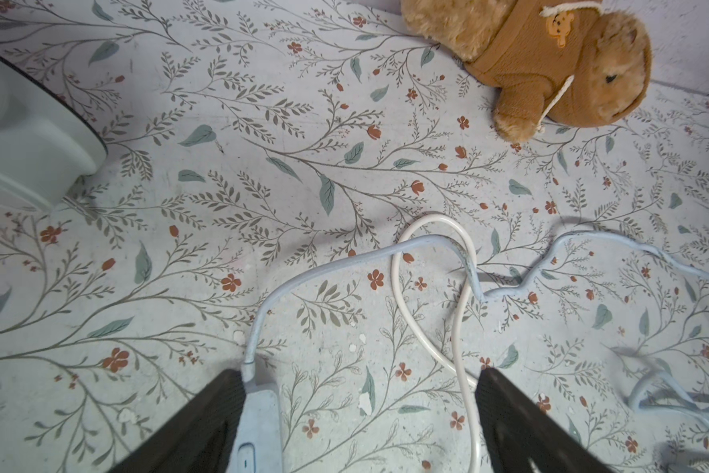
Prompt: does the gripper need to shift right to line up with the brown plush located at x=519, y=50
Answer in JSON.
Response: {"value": true}

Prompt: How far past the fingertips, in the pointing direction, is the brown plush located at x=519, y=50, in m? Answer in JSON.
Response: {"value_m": 0.274}

